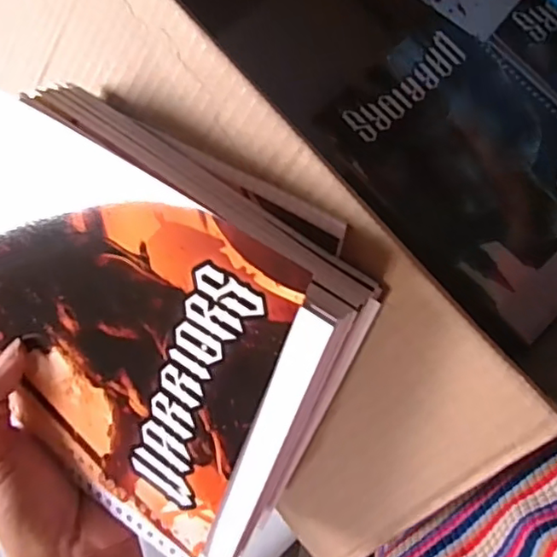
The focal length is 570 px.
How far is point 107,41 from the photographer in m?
0.310

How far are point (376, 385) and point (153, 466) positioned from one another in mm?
106

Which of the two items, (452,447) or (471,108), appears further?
(471,108)

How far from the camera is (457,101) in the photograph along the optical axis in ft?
1.333

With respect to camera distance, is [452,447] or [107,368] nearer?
[452,447]

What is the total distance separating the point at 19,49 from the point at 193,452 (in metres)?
0.255

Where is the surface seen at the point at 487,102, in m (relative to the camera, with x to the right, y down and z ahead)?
(0.162, -0.135, 0.402)

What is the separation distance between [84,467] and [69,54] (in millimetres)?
218

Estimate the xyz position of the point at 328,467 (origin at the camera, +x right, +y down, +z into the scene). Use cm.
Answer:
(2.9, 9.3, 31.1)

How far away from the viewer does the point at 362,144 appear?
420mm

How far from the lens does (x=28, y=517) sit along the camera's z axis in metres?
0.303

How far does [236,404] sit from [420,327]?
0.083m

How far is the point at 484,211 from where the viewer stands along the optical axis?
394 mm

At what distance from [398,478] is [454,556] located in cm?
3.9

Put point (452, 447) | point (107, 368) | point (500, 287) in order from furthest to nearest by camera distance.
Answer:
1. point (500, 287)
2. point (107, 368)
3. point (452, 447)

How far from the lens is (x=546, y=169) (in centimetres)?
38.9

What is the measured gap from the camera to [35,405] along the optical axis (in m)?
0.317

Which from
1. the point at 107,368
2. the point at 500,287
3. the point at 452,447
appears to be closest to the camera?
the point at 452,447

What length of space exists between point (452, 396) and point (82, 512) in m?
0.185

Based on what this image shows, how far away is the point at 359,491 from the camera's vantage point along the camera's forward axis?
303mm

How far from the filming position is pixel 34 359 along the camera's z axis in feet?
1.011

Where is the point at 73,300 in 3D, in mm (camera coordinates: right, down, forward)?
(-90, 7, 288)
